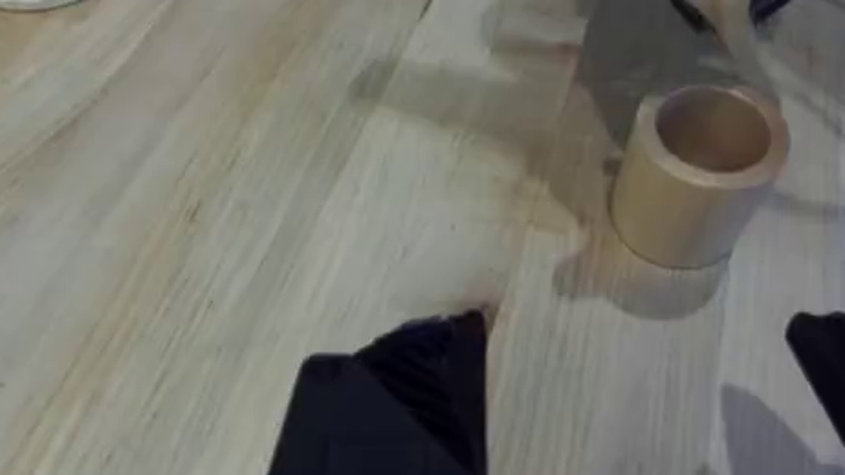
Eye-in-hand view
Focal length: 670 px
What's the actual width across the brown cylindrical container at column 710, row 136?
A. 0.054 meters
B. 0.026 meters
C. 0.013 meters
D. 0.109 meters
A
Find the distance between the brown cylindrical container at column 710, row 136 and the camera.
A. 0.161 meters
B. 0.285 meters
B
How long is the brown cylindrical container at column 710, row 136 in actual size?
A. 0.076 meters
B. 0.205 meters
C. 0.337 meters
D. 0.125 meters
A
